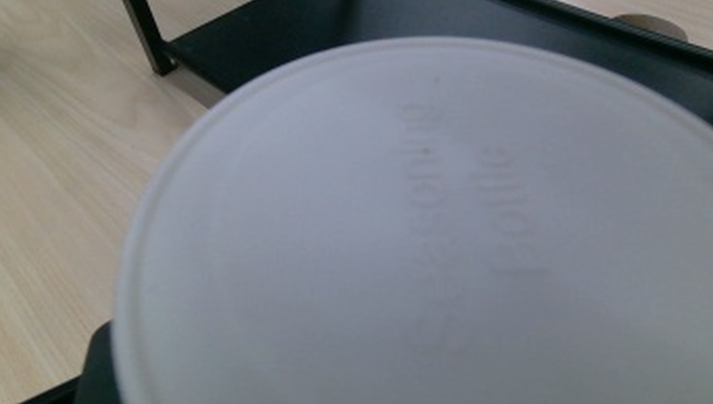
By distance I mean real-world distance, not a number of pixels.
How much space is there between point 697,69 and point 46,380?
34.1 cm

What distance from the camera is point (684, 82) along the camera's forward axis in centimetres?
24.3

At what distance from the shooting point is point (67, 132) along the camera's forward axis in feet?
0.822

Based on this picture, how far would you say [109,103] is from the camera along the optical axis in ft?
0.879

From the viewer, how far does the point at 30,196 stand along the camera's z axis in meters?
0.220

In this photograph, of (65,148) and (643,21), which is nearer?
(65,148)

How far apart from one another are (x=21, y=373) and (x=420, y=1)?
0.296 meters

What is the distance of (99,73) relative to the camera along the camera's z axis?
0.944ft

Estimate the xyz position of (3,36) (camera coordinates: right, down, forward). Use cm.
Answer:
(-25.0, -11.7, 32.0)

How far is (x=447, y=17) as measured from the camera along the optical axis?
29.3 cm

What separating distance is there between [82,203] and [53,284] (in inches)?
1.80

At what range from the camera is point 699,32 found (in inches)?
11.80

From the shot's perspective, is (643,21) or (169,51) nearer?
(169,51)

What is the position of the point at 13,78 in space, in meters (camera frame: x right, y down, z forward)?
(-0.218, -0.079, 0.287)

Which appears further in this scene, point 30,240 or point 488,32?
point 488,32

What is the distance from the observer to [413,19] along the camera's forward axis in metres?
0.292

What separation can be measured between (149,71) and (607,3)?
1.042 feet
